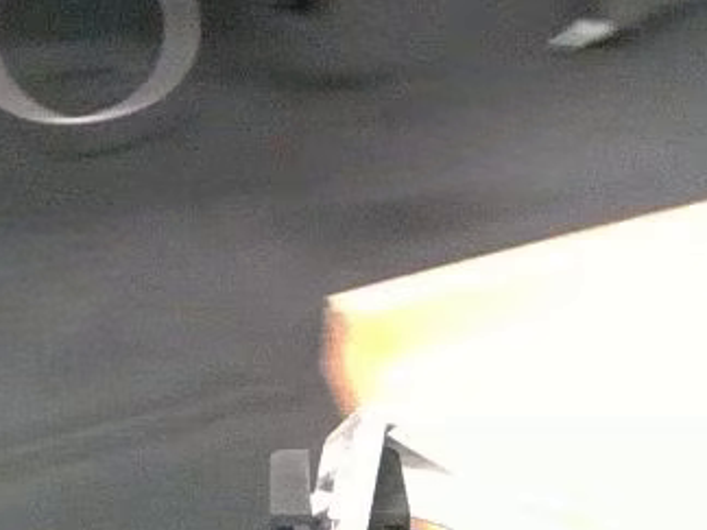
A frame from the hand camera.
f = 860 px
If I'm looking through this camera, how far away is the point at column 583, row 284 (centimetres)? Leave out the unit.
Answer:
32.5
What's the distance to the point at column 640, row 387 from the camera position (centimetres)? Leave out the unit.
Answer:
32.0
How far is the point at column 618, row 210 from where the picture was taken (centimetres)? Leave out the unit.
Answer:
37.2
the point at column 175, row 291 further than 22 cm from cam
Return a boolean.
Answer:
True
